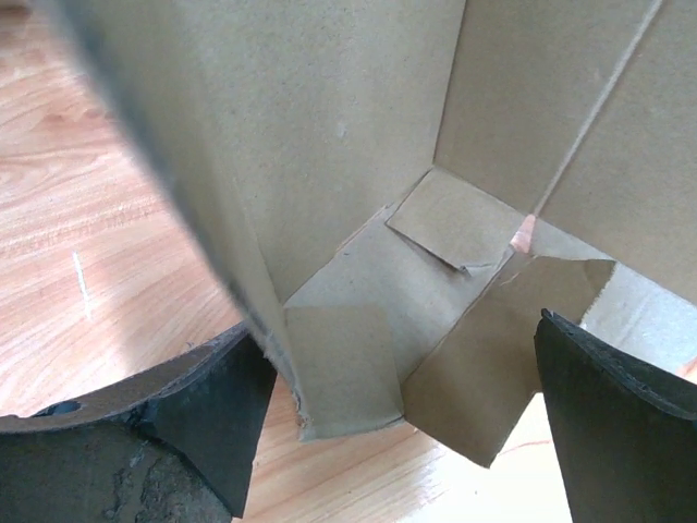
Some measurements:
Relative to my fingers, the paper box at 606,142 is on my right.
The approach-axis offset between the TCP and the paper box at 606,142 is 0.04 m.
